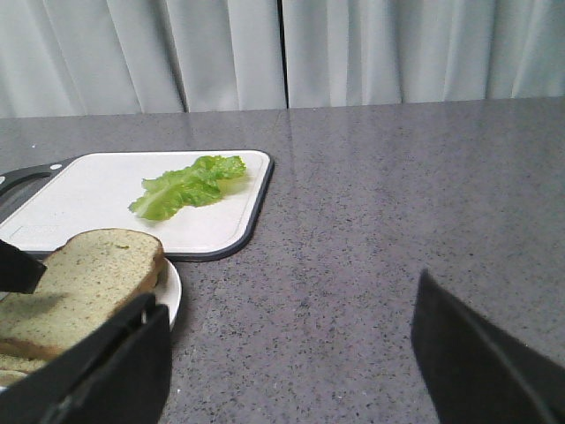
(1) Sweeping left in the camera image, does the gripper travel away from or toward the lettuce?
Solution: toward
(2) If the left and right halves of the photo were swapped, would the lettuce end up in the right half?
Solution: yes
